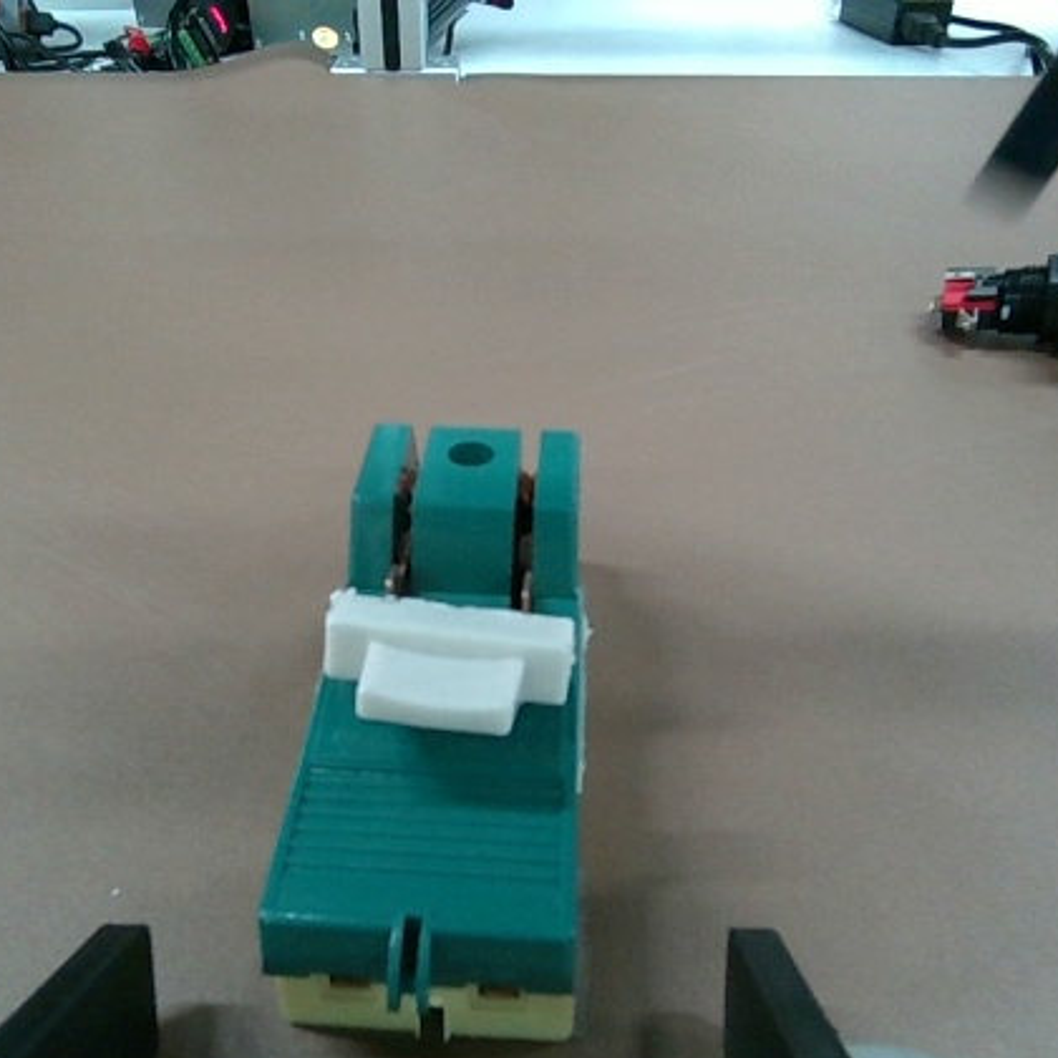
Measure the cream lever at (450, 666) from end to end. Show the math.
Physical size ≈ 3.7 cm
Endpoints: (327, 652), (567, 680)
Size in pixels = √((567 - 327)² + (680 - 652)²) = 242 px
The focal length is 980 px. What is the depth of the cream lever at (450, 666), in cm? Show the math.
Depth = focal length × physical size / size in pixels = 980 × 3.7 / 242 = 15.0 cm
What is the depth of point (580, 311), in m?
0.348
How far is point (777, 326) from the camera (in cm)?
34.1
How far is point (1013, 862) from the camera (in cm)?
17.2
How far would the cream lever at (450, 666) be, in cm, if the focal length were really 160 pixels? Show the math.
Depth = focal length × physical size / size in pixels = 160 × 3.7 / 242 = 2.4 cm
